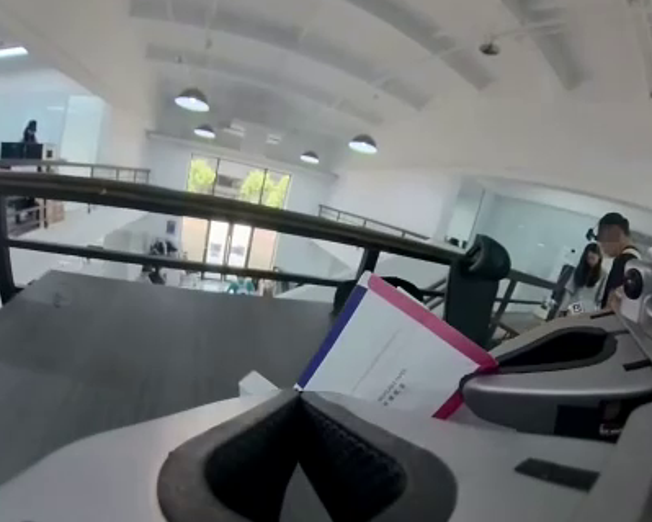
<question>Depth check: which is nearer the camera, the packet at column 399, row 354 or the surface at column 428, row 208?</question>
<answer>packet at column 399, row 354</answer>
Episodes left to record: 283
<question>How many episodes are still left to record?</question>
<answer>There are 283 episodes left to record.</answer>
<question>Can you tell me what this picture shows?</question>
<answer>A camera on a gripper looks across a grey surface and a flat white item with pink and blue edges, with a dark railing, a bright white hall with hanging lamps, and people on the right behind it.</answer>
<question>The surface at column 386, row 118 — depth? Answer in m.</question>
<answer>5.16</answer>
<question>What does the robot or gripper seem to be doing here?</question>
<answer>It seems to be handling a flat white item with pink and blue edges over a grey surface.</answer>
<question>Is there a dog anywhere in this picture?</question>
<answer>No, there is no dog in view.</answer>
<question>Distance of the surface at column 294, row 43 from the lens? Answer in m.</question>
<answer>3.28</answer>
